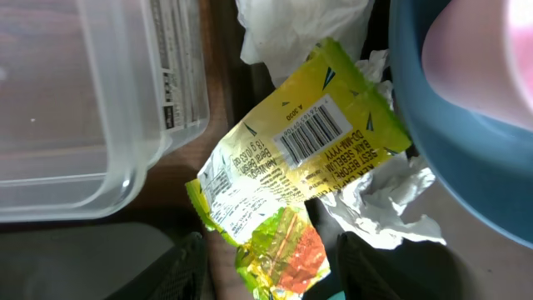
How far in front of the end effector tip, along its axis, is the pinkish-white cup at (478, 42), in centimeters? approx. 1.9 centimeters
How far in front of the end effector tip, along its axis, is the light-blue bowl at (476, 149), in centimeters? approx. 6.2 centimeters
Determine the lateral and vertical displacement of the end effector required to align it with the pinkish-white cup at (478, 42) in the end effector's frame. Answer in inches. right by 2.6 inches; up by 2.6 inches
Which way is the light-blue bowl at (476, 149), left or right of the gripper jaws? right
